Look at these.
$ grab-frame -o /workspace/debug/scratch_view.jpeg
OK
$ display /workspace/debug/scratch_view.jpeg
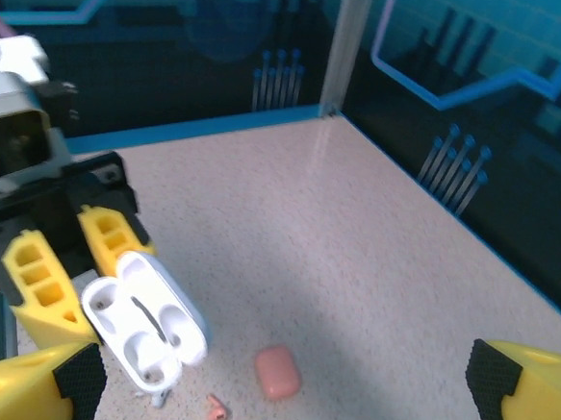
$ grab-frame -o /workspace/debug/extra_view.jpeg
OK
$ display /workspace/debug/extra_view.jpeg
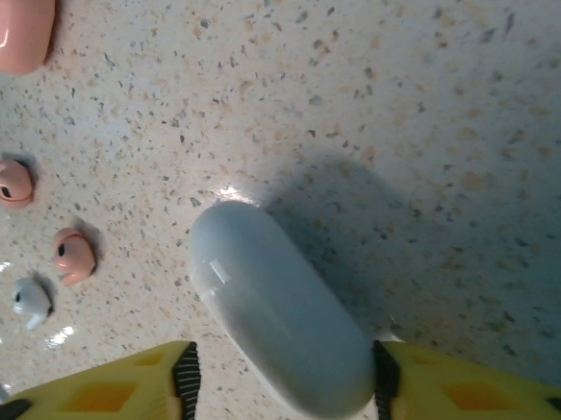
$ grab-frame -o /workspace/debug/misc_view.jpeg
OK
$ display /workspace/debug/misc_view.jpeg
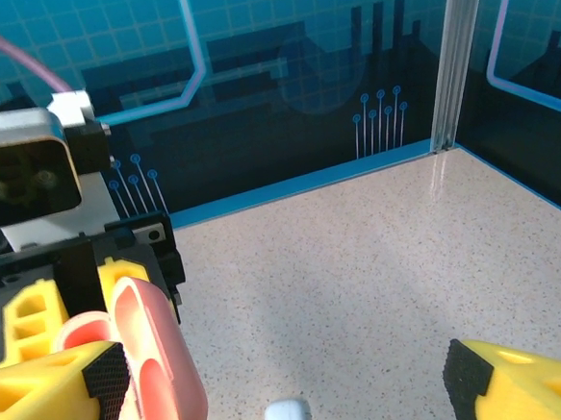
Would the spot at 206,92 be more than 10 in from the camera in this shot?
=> yes
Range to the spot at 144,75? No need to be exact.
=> 25 in
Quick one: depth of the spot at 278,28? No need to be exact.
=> 26 in
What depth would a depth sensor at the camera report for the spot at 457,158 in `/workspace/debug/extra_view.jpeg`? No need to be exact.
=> 3 in
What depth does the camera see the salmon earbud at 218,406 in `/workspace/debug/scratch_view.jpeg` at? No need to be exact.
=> 16 in
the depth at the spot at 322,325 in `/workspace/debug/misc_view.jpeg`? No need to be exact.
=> 20 in
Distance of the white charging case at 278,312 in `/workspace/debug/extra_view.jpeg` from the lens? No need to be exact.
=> 3 in
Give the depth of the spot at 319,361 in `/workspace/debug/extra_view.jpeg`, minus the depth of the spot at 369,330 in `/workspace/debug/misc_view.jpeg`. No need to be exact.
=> -16 in
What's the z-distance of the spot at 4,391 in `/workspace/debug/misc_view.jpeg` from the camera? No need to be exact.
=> 3 in
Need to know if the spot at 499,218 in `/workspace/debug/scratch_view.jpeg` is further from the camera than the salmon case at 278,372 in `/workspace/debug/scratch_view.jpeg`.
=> yes
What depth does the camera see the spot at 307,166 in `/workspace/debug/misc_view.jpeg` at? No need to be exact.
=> 33 in
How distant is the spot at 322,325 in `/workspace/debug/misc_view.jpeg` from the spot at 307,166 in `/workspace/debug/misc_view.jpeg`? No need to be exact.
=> 16 in
